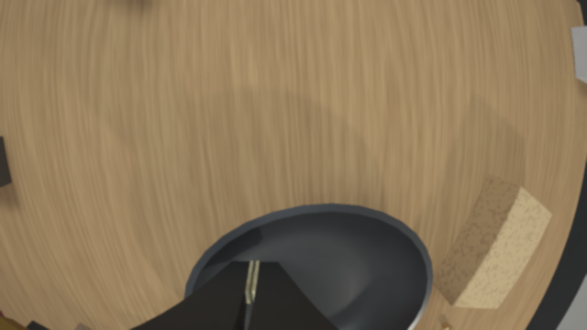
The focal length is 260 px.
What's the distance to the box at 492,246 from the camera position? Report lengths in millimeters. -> approximately 94 millimeters
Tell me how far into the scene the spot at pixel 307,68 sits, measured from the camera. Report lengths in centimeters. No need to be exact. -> approximately 9 centimeters
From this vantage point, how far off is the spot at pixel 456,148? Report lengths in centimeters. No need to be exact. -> approximately 11 centimeters
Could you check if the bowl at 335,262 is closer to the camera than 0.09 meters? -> no
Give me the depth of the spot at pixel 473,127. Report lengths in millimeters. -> approximately 106 millimeters
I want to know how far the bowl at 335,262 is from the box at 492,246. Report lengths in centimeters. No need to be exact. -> approximately 8 centimeters
